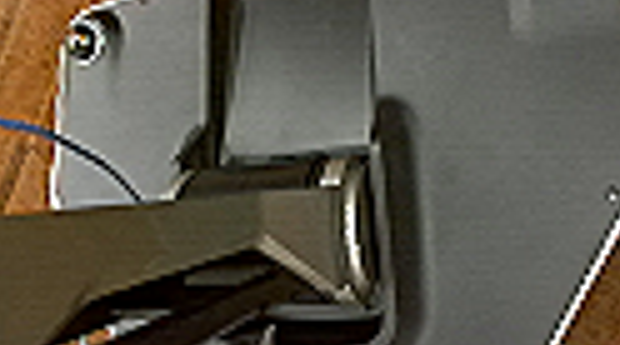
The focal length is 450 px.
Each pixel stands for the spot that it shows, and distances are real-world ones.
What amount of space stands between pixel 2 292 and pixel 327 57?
0.37 metres

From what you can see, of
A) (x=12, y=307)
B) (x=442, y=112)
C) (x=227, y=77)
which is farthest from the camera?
(x=227, y=77)

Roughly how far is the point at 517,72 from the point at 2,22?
3.701ft

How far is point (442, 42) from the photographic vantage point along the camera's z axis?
0.39 m

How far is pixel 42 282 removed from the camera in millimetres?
149

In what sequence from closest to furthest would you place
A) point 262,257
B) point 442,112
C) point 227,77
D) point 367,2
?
point 262,257
point 442,112
point 367,2
point 227,77

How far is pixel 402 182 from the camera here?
0.39 m

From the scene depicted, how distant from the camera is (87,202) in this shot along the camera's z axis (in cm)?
54.8

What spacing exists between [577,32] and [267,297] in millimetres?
316

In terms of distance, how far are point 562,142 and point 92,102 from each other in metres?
0.51

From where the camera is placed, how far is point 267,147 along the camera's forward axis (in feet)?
1.61

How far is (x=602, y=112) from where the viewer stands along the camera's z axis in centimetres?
33.8

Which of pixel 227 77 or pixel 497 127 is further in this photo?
pixel 227 77

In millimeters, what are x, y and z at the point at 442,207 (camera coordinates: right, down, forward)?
(111, 29, 373)

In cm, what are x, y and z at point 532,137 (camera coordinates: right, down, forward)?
(18.2, -2.9, 35.6)

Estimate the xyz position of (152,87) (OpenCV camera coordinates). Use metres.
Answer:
(-0.179, -0.098, 0.529)

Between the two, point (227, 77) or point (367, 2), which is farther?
point (227, 77)

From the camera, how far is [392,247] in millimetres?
383

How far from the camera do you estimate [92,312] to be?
0.710 feet

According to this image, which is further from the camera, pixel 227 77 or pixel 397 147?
pixel 227 77

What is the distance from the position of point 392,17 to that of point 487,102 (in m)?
0.12

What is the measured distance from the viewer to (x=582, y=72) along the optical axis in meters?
0.35
